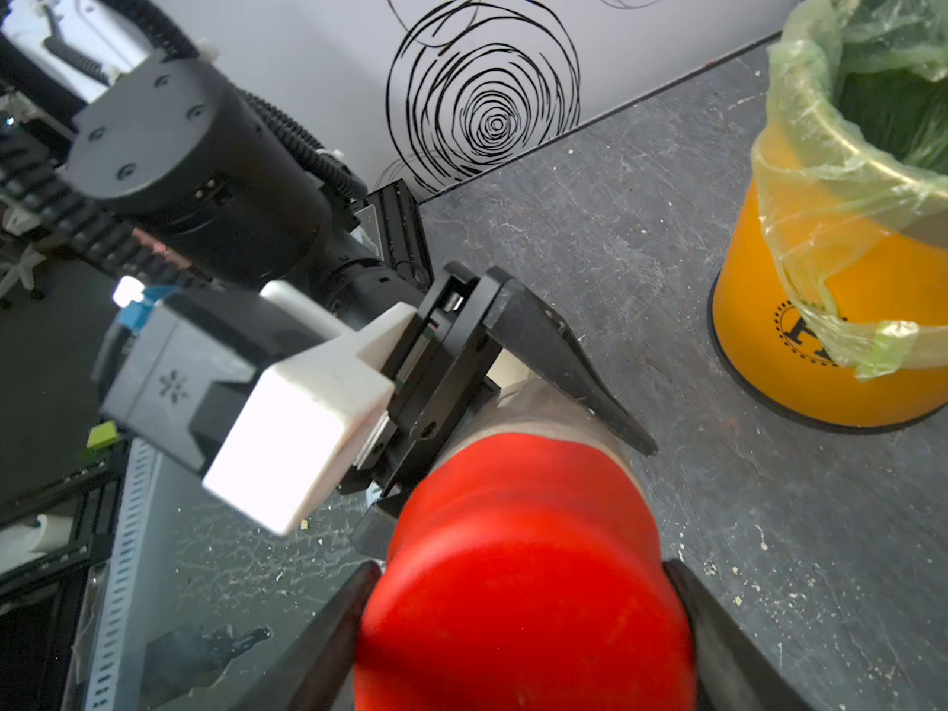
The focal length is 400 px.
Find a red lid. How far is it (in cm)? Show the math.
Location: (527, 611)
Edges: (386, 572), (662, 571)
Size in pixels = sqrt((662 - 386)^2 + (572 - 571)^2) = 276 px
Physical size: about 5.2 cm
Distance = focal length * physical size / size in pixels = 400 * 5.2 / 276 = 7.5 cm
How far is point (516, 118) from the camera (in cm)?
66.6
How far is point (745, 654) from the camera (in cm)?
6.6
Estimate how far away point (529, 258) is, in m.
0.557
